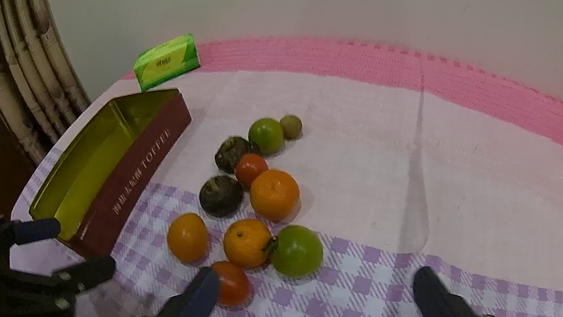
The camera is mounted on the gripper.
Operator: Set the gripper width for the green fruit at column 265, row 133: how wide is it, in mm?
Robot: Just about 37 millimetres.
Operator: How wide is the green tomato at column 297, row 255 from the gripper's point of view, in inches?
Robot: That'd be about 1.3 inches.
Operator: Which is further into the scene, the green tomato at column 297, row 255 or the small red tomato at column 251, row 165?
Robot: The small red tomato, I'd say.
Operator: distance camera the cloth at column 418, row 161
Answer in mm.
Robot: About 244 millimetres from the camera.
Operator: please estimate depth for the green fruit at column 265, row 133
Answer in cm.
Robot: Maybe 24.0 centimetres.
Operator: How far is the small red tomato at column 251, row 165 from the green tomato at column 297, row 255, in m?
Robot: It's about 0.096 metres.
